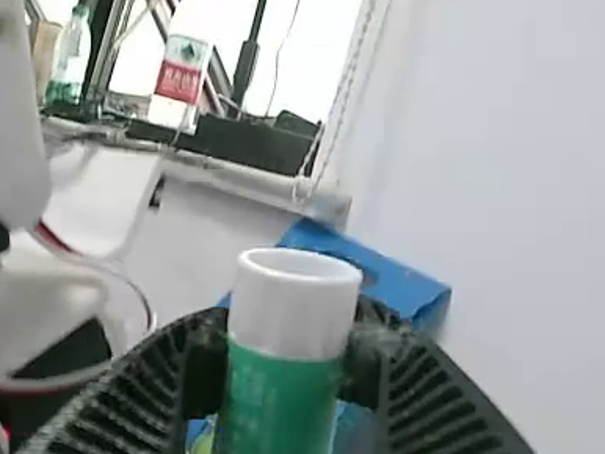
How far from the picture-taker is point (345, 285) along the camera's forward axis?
11.2cm

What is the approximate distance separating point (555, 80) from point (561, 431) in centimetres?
25.7

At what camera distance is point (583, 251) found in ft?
1.624

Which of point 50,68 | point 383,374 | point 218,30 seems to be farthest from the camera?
point 50,68

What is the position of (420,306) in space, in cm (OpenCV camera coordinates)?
(9.2, 6.2, 55.2)

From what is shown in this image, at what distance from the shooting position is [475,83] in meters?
0.583

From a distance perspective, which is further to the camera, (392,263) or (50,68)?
(50,68)

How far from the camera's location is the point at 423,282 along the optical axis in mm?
569

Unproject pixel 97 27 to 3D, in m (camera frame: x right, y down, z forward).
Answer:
(-0.418, -0.409, 1.441)

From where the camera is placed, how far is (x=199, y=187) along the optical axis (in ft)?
2.690

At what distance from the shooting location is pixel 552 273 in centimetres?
50.8

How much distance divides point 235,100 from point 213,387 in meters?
0.932

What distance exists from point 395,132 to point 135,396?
553 mm

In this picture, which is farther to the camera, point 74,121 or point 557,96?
point 74,121

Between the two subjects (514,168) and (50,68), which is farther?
(50,68)

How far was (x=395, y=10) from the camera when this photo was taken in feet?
2.179

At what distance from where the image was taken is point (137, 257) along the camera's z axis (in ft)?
2.896

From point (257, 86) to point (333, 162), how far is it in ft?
1.240

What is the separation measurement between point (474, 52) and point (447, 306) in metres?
0.216

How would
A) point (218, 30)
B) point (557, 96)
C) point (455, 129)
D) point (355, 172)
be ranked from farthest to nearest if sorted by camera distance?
point (218, 30)
point (355, 172)
point (455, 129)
point (557, 96)

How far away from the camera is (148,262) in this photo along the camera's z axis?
2.834 ft

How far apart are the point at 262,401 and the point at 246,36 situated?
0.973 m

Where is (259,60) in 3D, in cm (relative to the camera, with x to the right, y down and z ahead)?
(-6.3, -24.4, 102.0)
